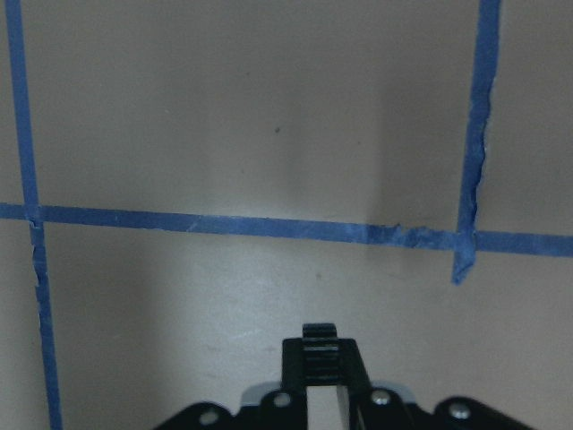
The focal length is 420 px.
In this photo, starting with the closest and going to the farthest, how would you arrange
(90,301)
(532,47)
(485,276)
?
(532,47) < (485,276) < (90,301)

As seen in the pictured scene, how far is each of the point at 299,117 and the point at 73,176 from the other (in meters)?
0.136

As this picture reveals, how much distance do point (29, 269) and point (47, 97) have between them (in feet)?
0.348

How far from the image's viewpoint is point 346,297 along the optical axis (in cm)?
21.7

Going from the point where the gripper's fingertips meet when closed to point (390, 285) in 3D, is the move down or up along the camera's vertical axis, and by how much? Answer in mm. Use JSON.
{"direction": "up", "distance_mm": 22}

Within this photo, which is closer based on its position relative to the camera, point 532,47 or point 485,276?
point 532,47

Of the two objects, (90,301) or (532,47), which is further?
(90,301)

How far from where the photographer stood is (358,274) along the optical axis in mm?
213

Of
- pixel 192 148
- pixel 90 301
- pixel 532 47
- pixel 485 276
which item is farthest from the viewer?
pixel 90 301

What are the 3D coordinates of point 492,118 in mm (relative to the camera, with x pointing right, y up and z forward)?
(92, 43, 187)

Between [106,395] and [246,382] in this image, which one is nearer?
[246,382]

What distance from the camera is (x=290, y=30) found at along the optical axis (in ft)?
0.656

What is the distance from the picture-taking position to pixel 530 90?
18.2 cm

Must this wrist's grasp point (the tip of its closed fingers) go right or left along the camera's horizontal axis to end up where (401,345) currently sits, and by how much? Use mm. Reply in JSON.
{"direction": "right", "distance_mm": 46}

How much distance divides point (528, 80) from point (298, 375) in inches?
6.22

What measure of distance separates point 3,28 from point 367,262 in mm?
241

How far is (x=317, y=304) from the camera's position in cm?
22.1

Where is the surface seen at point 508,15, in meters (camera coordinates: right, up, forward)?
(0.095, 0.086, 0.179)

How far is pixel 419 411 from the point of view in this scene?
11.5 cm

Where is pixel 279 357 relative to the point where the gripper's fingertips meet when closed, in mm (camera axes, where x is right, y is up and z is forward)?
(-17, -22, 71)

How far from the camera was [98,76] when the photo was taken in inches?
8.91

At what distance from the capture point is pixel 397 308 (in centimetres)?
21.2

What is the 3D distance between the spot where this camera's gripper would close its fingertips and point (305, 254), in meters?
0.068

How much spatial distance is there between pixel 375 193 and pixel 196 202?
9.5 centimetres

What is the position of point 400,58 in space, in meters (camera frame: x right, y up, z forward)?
(0.052, 0.072, 0.191)

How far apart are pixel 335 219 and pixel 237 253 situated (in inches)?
2.23

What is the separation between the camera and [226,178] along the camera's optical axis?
0.722 ft
